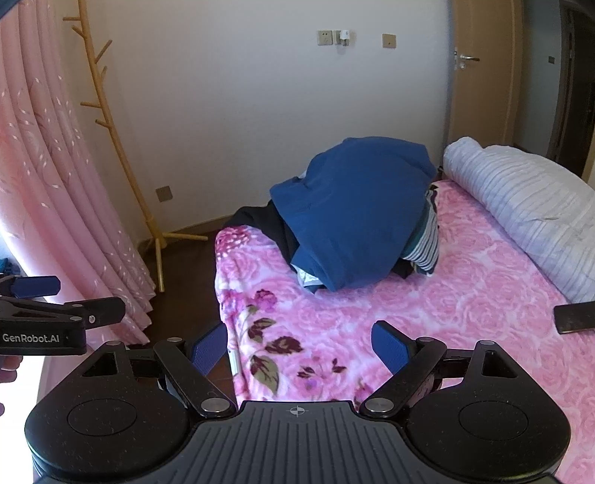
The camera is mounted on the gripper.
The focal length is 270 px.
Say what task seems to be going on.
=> Someone seems to be using hand-held grippers to tidy or fold the pile of clothes on the bed.
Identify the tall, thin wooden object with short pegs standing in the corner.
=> It is a wooden coat rack.
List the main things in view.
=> A bed with pink floral bedding, a pile of clothes, a striped bedding bundle, a dark phone-like object, a wooden coat rack, a pink curtain, a door, wall outlets and black grippers are in view.
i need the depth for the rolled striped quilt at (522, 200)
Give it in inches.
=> 23.4
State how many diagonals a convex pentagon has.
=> A convex pentagon has five diagonals.
